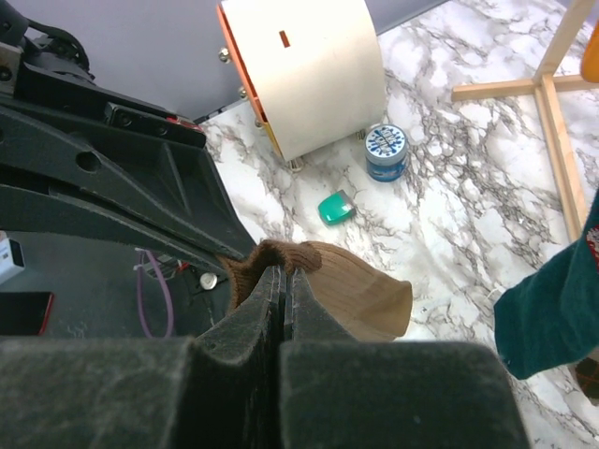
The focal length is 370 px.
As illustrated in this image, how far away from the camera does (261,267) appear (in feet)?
0.52

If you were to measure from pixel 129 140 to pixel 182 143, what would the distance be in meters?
0.03

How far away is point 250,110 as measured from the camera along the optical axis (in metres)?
0.73

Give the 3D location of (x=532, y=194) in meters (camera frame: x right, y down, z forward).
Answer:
(0.346, -0.050, 0.546)

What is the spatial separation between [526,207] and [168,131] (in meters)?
0.54

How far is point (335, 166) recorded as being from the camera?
0.64 m

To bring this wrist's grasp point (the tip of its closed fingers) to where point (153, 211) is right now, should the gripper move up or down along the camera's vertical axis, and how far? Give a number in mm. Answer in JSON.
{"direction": "up", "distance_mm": 26}

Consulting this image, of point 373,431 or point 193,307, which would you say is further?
point 193,307

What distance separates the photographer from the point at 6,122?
0.438ft

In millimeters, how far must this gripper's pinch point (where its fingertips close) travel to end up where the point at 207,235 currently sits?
38

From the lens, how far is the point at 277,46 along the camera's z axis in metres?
0.44

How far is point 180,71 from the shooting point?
68.6cm

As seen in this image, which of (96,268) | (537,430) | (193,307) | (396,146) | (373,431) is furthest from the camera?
(96,268)

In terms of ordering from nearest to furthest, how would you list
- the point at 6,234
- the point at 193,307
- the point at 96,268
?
the point at 193,307 < the point at 96,268 < the point at 6,234

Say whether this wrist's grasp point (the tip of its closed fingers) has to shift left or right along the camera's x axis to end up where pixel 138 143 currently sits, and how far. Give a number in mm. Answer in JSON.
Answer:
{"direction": "left", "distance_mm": 74}

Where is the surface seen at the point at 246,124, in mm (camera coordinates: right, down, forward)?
(-109, -201, 719)

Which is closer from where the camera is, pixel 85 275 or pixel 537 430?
pixel 537 430

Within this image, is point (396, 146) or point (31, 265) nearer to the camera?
point (396, 146)

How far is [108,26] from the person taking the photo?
22.69 inches

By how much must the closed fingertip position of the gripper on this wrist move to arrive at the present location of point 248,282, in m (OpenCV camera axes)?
(-0.017, 0.004, 0.006)

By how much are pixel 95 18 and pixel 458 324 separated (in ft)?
2.31

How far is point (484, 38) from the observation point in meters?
0.68

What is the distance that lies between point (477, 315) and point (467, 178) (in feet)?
0.71

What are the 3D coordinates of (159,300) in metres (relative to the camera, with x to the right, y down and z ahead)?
(-0.238, 0.123, 0.608)

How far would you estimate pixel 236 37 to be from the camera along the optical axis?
447mm

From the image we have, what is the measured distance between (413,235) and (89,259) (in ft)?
1.89

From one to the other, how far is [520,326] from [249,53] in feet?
1.34
